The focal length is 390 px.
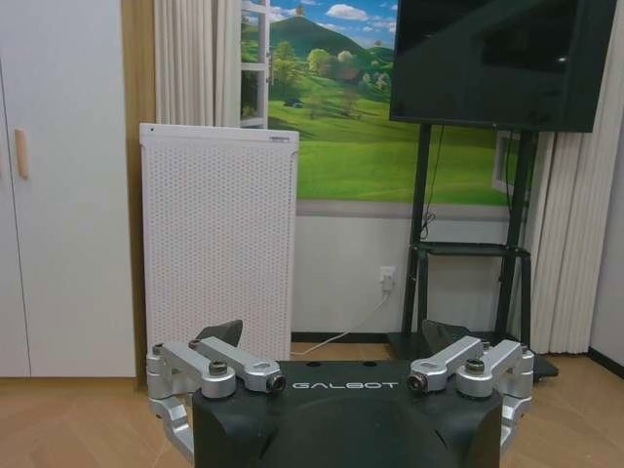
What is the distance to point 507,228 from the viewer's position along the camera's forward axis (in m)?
2.020

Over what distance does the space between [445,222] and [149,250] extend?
4.638 ft

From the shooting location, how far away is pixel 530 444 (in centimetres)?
135.2

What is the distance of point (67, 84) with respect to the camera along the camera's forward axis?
1286 millimetres

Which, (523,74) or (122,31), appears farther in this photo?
(523,74)

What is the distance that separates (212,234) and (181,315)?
333mm

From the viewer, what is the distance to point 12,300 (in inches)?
55.28

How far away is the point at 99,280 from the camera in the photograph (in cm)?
141.8

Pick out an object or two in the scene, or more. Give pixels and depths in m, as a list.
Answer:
- appliance (216, 239): 1.395 m

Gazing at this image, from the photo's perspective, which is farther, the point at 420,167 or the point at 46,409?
the point at 420,167

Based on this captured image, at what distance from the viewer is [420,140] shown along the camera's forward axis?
1.777 metres

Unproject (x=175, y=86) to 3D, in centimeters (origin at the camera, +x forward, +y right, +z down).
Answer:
(162.7, -58.8, -65.4)

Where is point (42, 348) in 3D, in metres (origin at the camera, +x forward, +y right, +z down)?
(1.451, -1.036, 0.416)

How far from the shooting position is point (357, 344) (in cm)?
205.4

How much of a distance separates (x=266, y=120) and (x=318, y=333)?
3.677 feet

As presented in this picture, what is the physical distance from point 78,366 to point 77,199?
0.650 metres

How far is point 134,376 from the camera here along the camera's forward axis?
1.503m

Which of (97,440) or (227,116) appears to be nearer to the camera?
(97,440)
